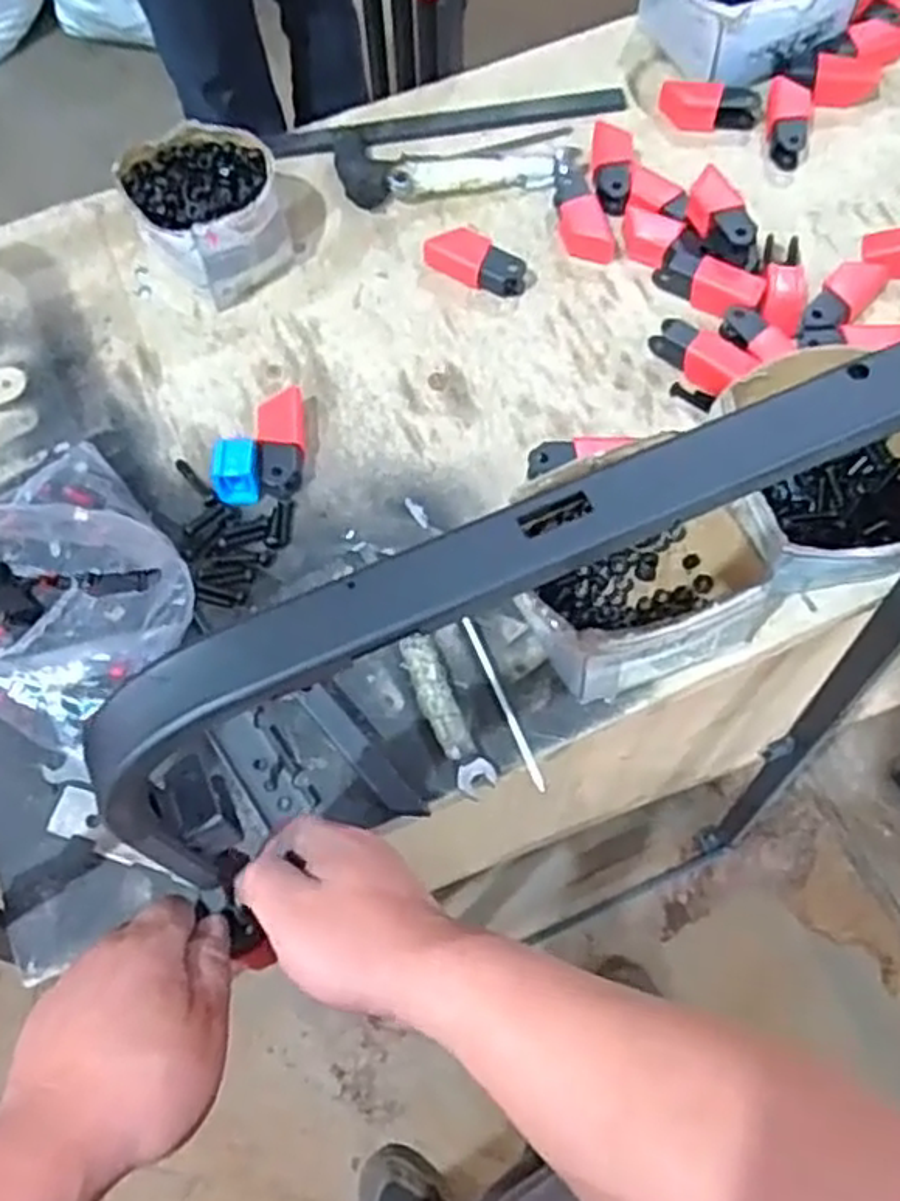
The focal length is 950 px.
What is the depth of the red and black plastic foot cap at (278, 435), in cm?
73.2
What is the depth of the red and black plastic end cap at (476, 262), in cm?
80.7
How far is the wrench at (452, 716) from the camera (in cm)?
65.4
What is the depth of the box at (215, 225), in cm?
79.4
